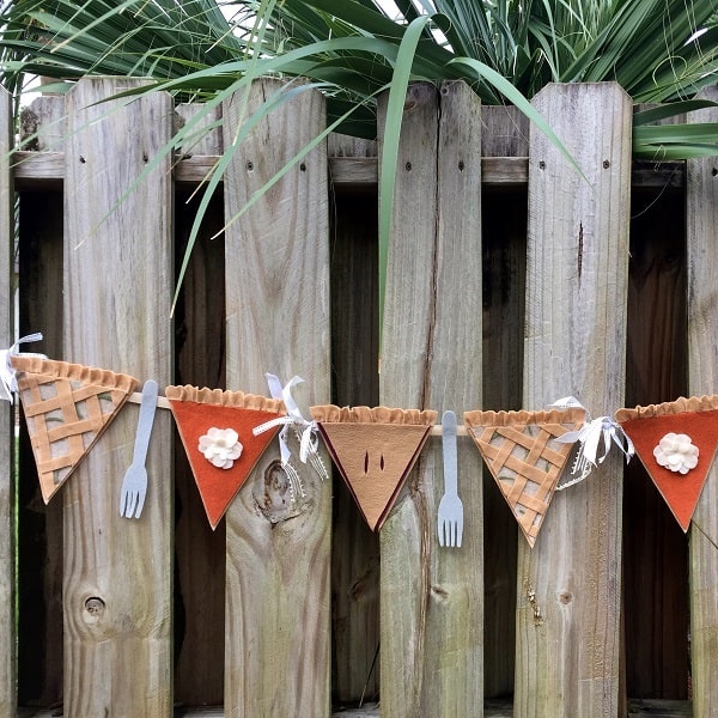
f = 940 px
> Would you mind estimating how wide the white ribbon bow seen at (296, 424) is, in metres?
0.078 m.
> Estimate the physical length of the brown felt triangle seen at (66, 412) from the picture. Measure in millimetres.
183 mm.
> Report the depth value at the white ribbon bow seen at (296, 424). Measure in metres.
1.234 m.
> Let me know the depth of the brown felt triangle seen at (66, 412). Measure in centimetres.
123.4 cm.
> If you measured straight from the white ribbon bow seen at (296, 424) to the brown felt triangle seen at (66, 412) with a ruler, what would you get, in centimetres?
30.4 cm.
